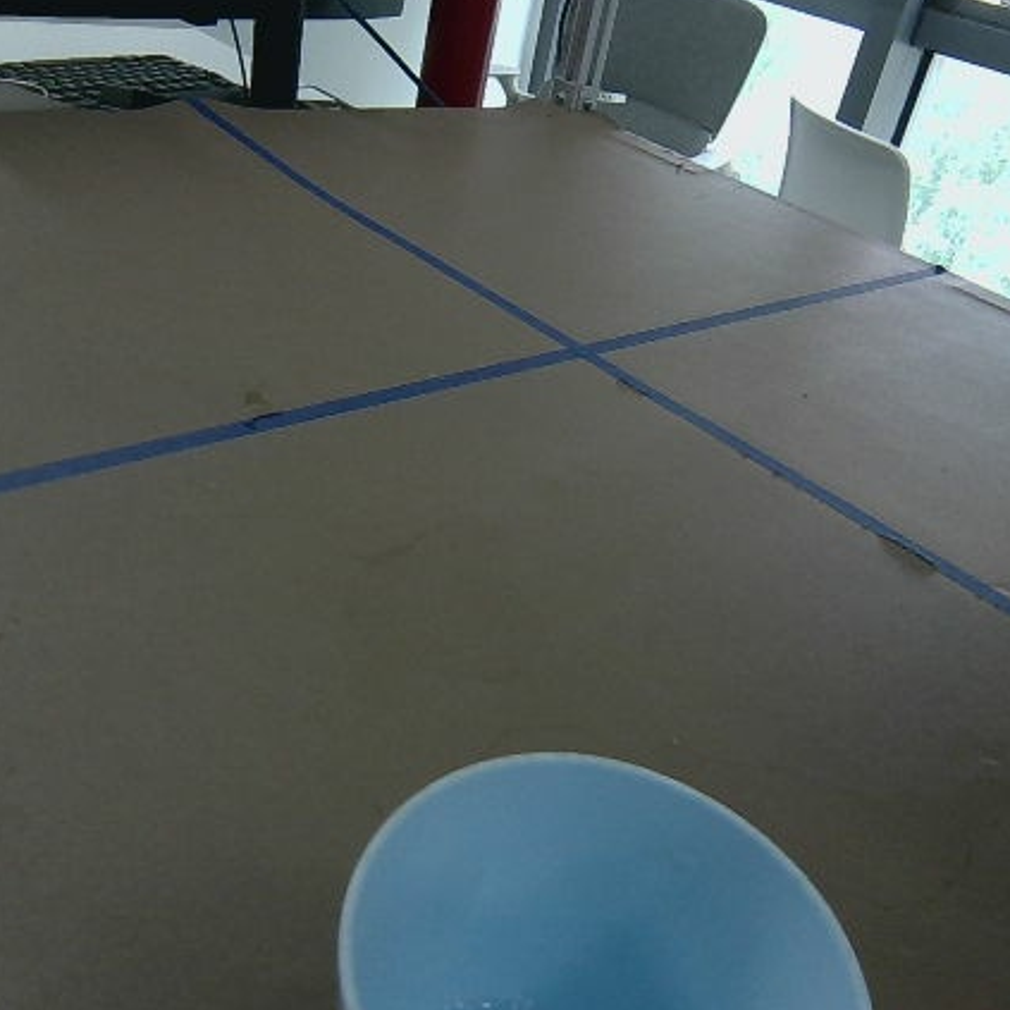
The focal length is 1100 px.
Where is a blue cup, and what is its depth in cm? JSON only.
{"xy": [550, 903], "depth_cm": 20.0}
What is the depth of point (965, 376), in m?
0.644
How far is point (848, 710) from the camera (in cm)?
35.5
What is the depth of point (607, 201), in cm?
81.4
